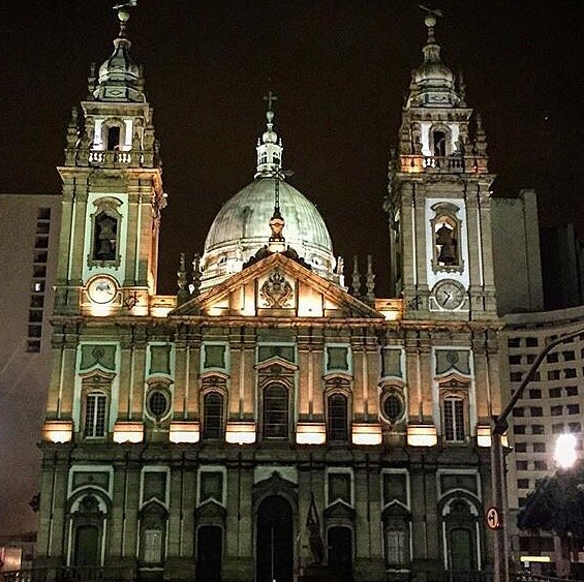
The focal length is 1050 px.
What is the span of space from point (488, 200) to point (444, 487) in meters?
14.2

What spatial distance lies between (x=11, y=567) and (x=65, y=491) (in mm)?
20951

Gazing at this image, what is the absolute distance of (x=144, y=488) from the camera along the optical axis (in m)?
45.6

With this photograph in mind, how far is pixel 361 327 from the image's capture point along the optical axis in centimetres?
4796

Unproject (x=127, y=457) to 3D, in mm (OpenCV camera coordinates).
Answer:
(-7135, 7224, 45667)

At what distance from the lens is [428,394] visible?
4735 cm

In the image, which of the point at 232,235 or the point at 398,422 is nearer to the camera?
the point at 398,422

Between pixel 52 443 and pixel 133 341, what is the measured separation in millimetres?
5750

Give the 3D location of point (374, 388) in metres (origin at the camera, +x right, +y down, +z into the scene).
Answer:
(3.70, 4.34, 47.19)

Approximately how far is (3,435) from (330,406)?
39405 millimetres

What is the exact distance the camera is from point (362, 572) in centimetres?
4451

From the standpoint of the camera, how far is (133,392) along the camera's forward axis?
153ft

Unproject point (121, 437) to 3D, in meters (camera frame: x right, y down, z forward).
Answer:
(-7.47, 6.43, 46.10)

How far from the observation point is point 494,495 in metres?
20.8

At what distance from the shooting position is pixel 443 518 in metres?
46.0

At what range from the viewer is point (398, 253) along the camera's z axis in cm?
5261

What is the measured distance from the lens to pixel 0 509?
248ft

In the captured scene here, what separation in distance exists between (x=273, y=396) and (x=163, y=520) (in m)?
7.24

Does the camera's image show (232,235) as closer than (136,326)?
No

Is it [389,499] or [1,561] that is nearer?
[389,499]

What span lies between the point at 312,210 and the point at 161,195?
46.2 feet
